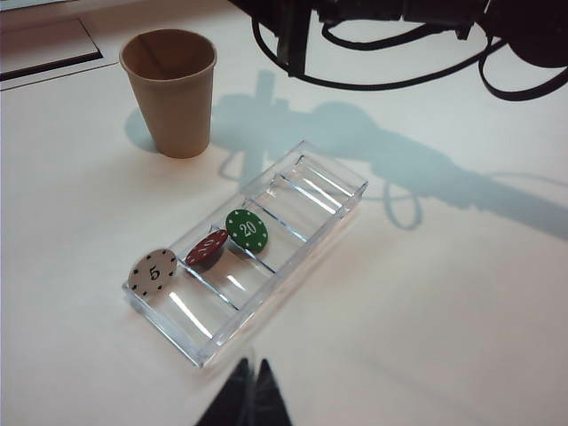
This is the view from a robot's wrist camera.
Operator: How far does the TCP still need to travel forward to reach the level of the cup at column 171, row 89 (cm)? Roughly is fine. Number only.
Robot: 25
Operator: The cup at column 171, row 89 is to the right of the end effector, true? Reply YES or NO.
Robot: NO
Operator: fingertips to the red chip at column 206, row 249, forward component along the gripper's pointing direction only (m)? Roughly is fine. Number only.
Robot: 0.18
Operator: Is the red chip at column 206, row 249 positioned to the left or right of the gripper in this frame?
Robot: left
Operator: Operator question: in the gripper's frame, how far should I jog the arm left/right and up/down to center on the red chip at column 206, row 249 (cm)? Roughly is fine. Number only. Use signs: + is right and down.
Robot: (-6, 9)
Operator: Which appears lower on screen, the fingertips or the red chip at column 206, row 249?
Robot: the fingertips
